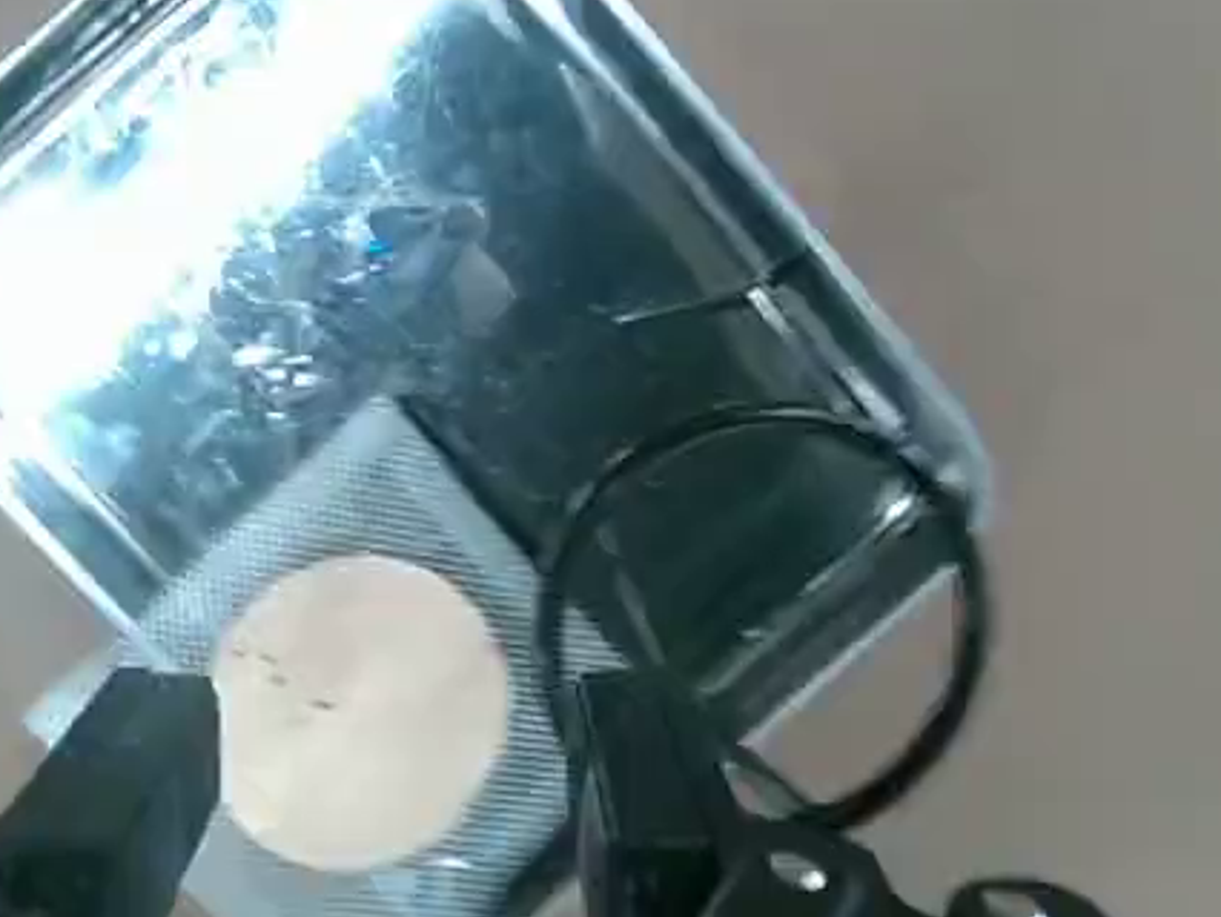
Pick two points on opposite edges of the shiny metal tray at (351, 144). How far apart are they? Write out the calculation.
Real span ~ 20.8 cm
Opposite edges: (102, 610), (703, 95)
Span in the image = sqrt((703 - 102)**2 + (610 - 95)**2) = 791 px
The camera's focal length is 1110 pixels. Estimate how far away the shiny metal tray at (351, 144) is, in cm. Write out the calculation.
Distance = focal length * real span / span in the image = 1110 * 20.8 / 791 = 29.2 cm
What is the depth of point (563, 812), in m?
0.316
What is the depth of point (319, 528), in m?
0.303
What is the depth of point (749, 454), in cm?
31.5
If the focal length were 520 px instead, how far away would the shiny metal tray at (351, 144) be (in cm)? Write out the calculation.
Distance = focal length * real span / span in the image = 520 * 20.8 / 791 = 13.7 cm
